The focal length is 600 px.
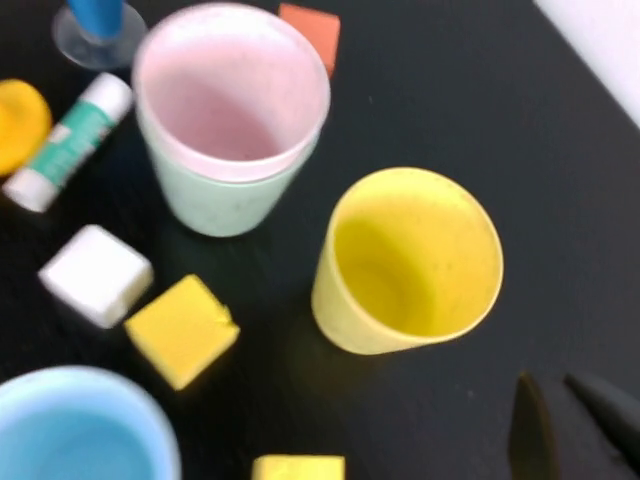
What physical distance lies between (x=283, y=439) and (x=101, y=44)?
0.254 m

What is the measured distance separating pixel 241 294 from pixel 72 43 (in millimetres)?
183

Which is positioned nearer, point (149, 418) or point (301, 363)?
point (149, 418)

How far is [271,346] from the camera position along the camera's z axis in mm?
326

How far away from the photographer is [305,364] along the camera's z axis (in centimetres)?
32.7

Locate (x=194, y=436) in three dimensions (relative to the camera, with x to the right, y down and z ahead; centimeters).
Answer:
(-5.9, 9.5, 30.3)

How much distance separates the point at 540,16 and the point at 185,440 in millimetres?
397

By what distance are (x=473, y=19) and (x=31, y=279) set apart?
350 mm

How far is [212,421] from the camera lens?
1.008 feet

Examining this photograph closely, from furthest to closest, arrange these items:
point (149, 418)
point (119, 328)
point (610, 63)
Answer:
point (610, 63)
point (119, 328)
point (149, 418)

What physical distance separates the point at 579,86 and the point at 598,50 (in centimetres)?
3.2

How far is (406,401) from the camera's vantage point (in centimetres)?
32.8

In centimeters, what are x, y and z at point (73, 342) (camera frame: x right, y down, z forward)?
(-11.8, 4.8, 30.2)

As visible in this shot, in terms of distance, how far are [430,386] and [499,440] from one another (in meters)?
0.048

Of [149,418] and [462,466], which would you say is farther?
[462,466]

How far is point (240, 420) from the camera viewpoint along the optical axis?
310 mm

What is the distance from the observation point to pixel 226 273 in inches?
13.21

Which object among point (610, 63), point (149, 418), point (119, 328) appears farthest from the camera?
point (610, 63)

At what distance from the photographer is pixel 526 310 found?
36.7cm

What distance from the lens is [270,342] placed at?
32.7 centimetres

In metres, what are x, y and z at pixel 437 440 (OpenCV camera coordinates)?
(0.067, 0.103, 0.324)

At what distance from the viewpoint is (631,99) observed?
0.449m
